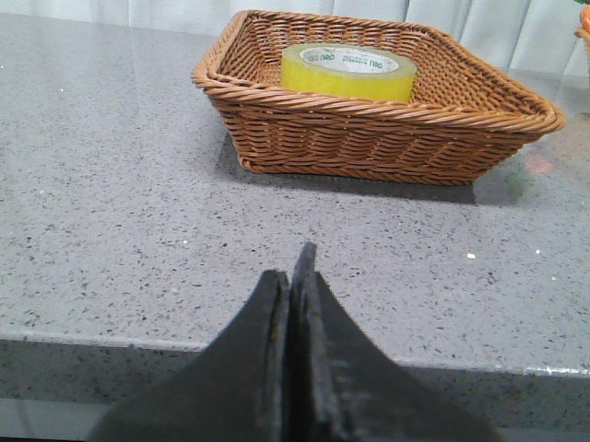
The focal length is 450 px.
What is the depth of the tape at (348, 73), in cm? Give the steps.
True size ≈ 10.5 cm
Edges: (281, 64), (414, 77)
Apparent size = √((414 − 281)² + (77 − 64)²) = 134 px
Depth = focal length × true size / apparent size = 450 × 10.5 / 134 = 35.3 cm
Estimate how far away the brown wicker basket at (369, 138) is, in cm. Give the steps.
True size ≈ 23.2 cm
Edges: (196, 87), (562, 111)
Apparent size = √((562 − 196)² + (111 − 87)²) = 367 px
Depth = focal length × true size / apparent size = 450 × 23.2 / 367 = 28.4 cm
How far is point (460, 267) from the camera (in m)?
0.247
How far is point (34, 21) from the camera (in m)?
0.688
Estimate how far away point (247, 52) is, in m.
0.467
